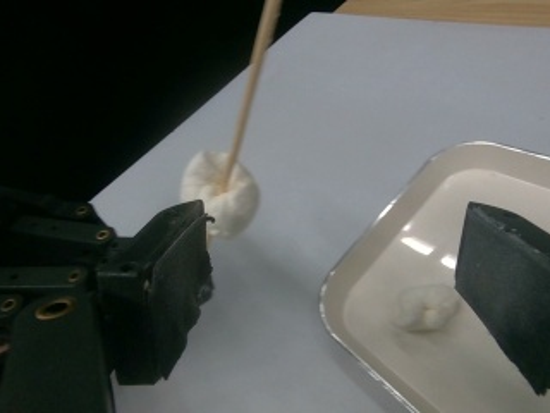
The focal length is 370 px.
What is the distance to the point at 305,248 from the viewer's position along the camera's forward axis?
26.1 centimetres

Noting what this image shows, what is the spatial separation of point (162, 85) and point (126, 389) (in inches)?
25.20

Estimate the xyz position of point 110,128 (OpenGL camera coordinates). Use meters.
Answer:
(-0.322, 0.154, -0.752)

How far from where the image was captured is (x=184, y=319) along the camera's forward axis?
8.4 cm

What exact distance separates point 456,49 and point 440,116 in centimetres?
8.6

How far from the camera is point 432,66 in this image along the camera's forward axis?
0.32 metres

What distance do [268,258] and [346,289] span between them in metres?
0.07

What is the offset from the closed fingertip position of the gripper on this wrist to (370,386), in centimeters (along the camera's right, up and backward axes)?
(3.4, -8.5, -7.5)

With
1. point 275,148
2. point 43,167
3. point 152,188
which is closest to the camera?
point 275,148

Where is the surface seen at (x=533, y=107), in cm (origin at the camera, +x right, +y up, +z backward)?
(17.6, 6.7, -24.3)

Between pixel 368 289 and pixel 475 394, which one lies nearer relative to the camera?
pixel 475 394

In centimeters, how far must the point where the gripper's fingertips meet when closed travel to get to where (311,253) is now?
14.6

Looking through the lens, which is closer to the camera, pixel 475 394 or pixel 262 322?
pixel 475 394

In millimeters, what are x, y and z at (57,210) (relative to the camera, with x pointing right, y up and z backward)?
(-102, -2, -180)

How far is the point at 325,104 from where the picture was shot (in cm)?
35.6

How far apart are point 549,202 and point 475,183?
41 millimetres

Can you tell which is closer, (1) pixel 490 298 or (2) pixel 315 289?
(1) pixel 490 298

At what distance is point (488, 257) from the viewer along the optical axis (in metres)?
0.09

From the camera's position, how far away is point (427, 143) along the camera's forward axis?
267 millimetres

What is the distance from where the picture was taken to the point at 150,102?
2.520ft

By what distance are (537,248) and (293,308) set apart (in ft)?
0.58

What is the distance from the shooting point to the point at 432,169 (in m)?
0.23

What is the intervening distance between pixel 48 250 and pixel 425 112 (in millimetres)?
265

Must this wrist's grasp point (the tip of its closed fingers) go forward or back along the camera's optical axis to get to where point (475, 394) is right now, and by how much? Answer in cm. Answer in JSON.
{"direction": "forward", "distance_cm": 5.0}

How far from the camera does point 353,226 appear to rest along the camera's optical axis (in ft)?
0.83

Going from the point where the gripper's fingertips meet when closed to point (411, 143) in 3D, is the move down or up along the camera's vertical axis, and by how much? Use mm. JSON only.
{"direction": "up", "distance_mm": 53}

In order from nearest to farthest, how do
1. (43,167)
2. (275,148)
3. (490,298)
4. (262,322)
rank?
(490,298), (262,322), (275,148), (43,167)
